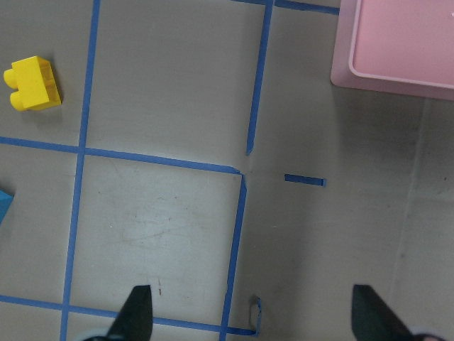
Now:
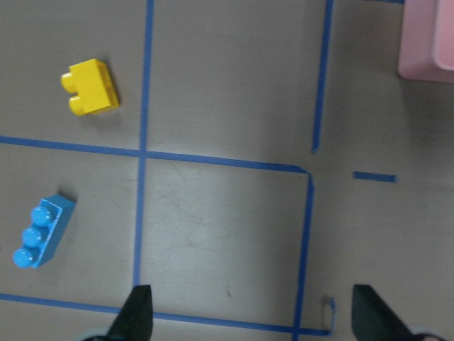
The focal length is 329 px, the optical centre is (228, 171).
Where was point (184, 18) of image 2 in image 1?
[127, 22]
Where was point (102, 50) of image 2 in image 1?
[47, 48]
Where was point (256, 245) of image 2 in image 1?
[189, 244]
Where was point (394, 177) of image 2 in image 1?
[323, 180]
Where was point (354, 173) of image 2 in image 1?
[285, 176]
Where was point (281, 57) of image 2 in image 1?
[217, 63]
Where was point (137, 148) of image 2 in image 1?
[77, 144]
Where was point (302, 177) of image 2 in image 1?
[236, 178]
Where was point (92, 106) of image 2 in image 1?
[31, 102]
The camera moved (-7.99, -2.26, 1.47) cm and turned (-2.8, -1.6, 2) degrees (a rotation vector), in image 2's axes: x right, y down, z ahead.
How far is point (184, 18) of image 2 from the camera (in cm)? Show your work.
In image 1: (127, 22)
Lens distortion: small
Corrected for the turn = (127, 22) rotated by (2.8, 1.6, -2) degrees = (129, 7)
Disparity in x = 129 - 184 = -55 px
Pixels from centre = 129 - 228 = -99 px
Depth = (focal length × move right - pixels from centre × move ahead) / disparity = (329 × (-7.99) - (-99) × 1.47) / (-55) = (-2628.71 - (-145.53)) / (-55) = -2483.18 / (-55) = 45.1 cm
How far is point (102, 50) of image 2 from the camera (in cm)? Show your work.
In image 1: (47, 48)
Lens distortion: small
Corrected for the turn = (47, 48) rotated by (2.8, 1.6, -2) degrees = (51, 38)
Disparity in x = 51 - 102 = -51 px
Pixels from centre = 51 - 228 = -177 px
Depth = (focal length × move right - pixels from centre × move ahead) / disparity = (329 × (-7.99) - (-177) × 1.47) / (-51) = (-2628.71 - (-260.19)) / (-51) = -2368.52 / (-51) = 46.4 cm
